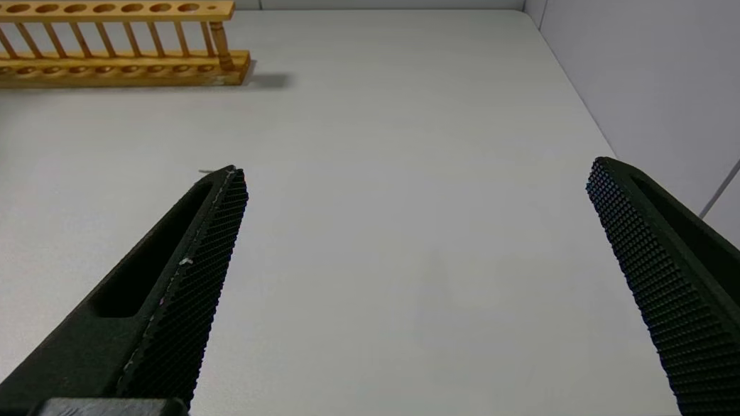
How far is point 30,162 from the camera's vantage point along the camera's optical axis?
40.4 centimetres

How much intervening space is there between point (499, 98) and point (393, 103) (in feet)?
0.432

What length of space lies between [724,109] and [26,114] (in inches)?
24.87

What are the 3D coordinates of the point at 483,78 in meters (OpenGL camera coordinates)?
(0.147, 0.168, -0.590)

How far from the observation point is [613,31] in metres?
0.486

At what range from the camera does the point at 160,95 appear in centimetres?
53.0

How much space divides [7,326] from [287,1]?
24.28 inches

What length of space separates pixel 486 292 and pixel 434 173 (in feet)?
0.469

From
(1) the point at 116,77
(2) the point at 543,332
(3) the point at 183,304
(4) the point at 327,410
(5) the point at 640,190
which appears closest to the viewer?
(3) the point at 183,304

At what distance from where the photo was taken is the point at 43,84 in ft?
1.734

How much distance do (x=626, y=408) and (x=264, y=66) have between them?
530 millimetres

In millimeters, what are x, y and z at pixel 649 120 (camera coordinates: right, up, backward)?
(262, 82, -423)

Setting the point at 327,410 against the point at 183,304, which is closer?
the point at 183,304

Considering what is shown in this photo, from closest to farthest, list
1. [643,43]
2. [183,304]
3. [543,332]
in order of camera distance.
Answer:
[183,304], [543,332], [643,43]

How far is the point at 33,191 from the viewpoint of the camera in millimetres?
369

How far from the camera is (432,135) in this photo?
488 mm

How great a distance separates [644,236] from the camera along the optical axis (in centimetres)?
9.5

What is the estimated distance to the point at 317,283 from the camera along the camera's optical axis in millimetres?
322

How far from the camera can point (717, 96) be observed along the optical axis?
34.3 cm

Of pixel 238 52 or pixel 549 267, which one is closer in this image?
pixel 549 267

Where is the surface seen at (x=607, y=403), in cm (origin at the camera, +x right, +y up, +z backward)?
(14.1, -11.6, -27.2)

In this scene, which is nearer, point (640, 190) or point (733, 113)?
point (640, 190)

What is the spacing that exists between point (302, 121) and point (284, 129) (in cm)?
2.5
